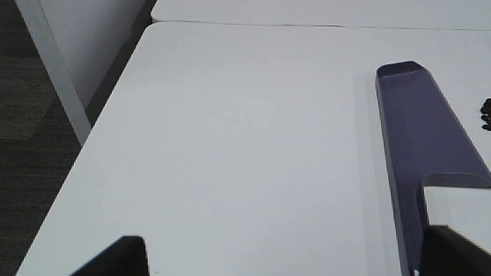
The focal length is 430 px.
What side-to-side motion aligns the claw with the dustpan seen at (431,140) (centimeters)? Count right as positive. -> 18.0
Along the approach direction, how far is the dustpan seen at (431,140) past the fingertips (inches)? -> 14.5
